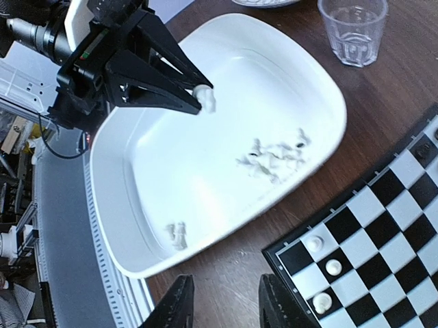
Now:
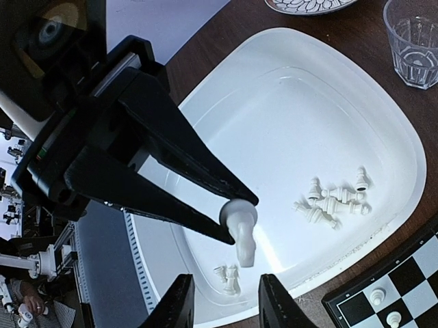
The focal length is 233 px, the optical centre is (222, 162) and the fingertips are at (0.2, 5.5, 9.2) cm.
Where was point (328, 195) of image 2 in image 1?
[266, 152]
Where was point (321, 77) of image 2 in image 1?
[267, 55]
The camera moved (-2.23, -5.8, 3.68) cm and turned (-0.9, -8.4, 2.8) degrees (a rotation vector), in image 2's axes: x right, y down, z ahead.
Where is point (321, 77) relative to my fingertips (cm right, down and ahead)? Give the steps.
Match in image 1: (267, 55)
Lens distortion: large, but it mostly cancels out here
Without the rotation = (267, 55) rotated by (0.9, 8.4, -2.8) degrees = (298, 43)
Shift in y = 43 − 77 = -34 px
Pixels from centre = 43 − 162 = -119 px
Depth = (focal length × move down − pixels from centre × move ahead) / shift = (233 × (-5.8) − (-119) × 3.68) / (-34) = (-1351.4 − (-437.92)) / (-34) = -913.48 / (-34) = 26.9 cm
Right of the camera ≈ 12.7 cm
Down from the camera ≈ -10.9 cm
From the fingertips = (right, down, depth) − fingertips = (12.7, -10.9, 26.9) − (0.2, 5.5, 9.2) = (12.5, -16.4, 17.7) cm
If I closed now, would that point be between the fingertips? no
